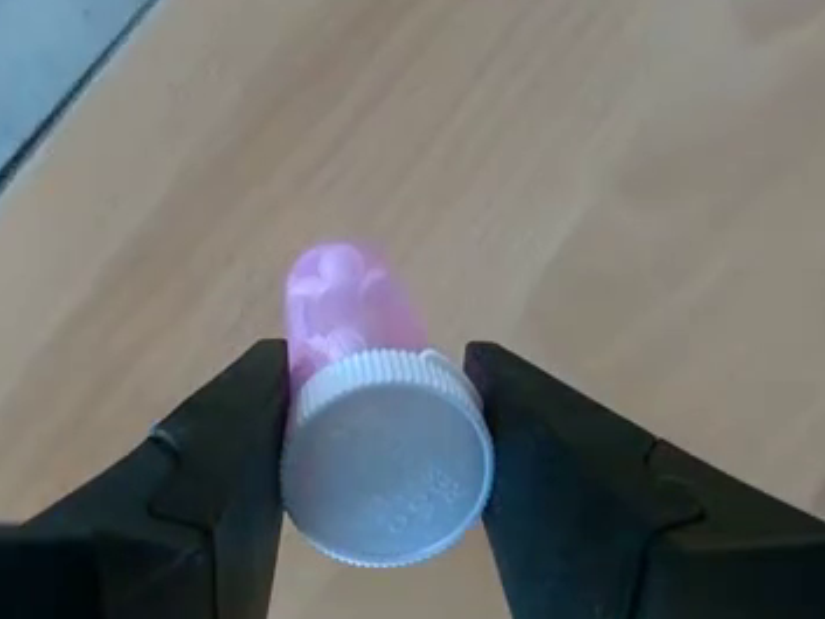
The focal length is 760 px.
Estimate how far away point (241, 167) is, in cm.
18.3
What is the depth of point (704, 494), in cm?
6.4
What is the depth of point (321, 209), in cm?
18.1
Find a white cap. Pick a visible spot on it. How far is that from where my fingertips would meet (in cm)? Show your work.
Where the fingertips would meet: pixel (390, 379), depth ≈ 11.0 cm
White cap: pixel (386, 470), depth ≈ 8.7 cm
Forward = object depth − fingertip depth = 8.7 − 11.0 = -2.3 cm
Right of the fingertips ≈ -0.2 cm
Down from the fingertips ≈ 0.7 cm
Straight-line distance = √(forward² + right² + down²) = √((-2.3)² + (-0.2)² + 0.7²) = 2.4 cm
